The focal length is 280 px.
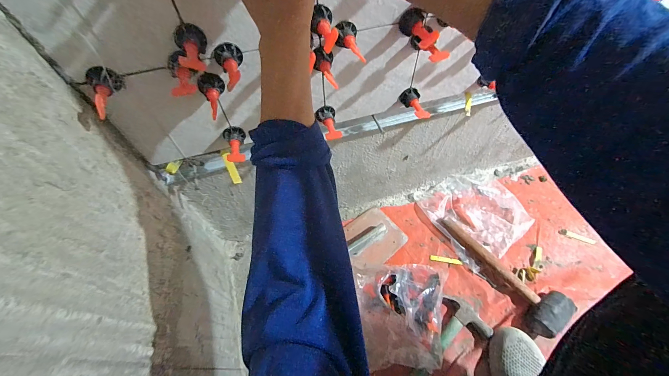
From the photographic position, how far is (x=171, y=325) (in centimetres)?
38.2

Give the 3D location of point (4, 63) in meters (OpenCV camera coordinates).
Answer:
(-0.276, -0.104, 0.236)

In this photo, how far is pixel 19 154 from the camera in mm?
226

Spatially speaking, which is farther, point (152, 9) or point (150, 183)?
point (150, 183)

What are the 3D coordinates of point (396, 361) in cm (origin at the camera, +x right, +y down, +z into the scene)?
(12.1, 34.0, 55.2)

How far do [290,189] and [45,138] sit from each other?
0.227m

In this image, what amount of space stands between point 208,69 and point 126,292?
0.275 m

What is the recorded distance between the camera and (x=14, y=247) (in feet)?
0.681

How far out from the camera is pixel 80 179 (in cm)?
28.6

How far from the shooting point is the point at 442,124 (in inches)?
24.26

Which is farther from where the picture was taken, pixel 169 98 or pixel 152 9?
pixel 169 98

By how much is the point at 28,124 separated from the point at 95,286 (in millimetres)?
155

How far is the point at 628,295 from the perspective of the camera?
334 millimetres

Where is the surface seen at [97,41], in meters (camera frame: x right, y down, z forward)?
(-0.241, -0.150, 0.286)

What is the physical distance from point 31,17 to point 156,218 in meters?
0.257

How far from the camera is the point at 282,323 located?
242 mm

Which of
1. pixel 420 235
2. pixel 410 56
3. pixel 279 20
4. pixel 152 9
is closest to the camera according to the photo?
pixel 279 20

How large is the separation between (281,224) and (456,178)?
0.708 metres

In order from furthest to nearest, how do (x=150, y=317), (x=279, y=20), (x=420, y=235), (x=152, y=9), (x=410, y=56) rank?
1. (x=420, y=235)
2. (x=410, y=56)
3. (x=150, y=317)
4. (x=152, y=9)
5. (x=279, y=20)

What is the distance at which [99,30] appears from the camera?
28.1 cm

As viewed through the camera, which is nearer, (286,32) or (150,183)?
(286,32)

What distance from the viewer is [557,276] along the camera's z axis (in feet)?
2.272

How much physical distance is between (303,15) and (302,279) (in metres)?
0.231
